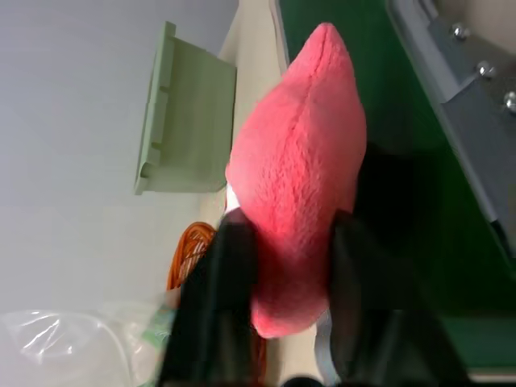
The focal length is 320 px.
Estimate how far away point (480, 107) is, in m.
0.107
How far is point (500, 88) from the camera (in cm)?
11.1
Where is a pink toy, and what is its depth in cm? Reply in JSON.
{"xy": [298, 152], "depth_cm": 7.8}
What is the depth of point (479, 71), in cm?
11.2
